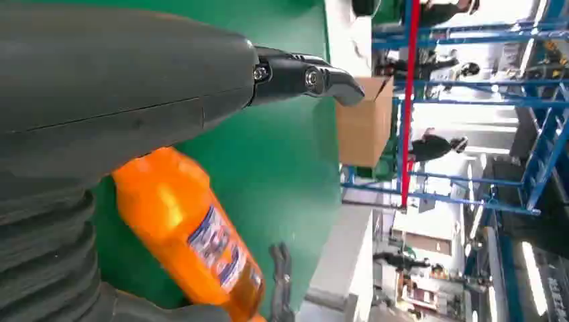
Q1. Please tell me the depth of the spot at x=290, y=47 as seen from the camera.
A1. approx. 1.8 feet

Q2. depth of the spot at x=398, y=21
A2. approx. 7.0 feet

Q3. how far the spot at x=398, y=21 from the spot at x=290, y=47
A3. approx. 6.5 feet

